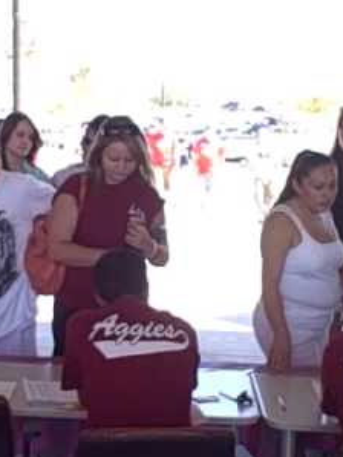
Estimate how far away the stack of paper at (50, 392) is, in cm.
287.7
